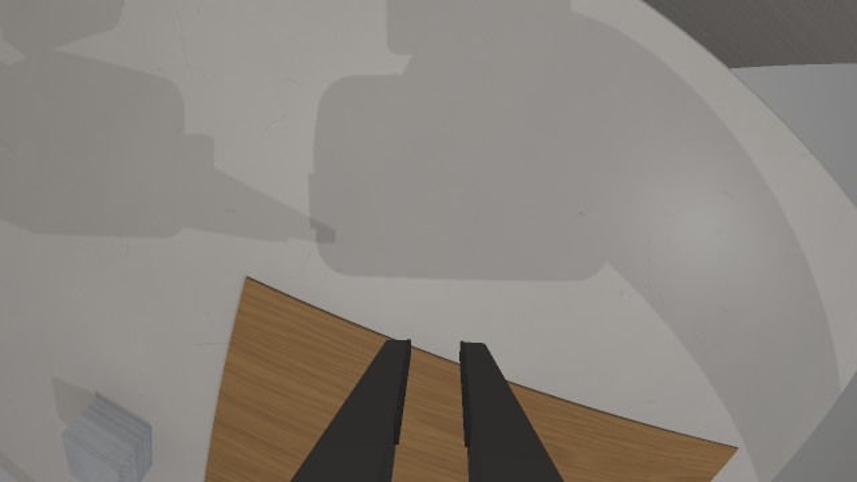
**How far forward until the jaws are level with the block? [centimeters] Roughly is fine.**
Looks like 3cm.

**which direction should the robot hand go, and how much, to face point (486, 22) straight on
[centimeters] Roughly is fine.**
You'd go 2cm right and 9cm up.

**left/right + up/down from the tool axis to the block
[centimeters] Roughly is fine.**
Go 17cm left and 9cm down.

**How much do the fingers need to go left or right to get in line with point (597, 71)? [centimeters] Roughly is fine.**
From here, 6cm right.

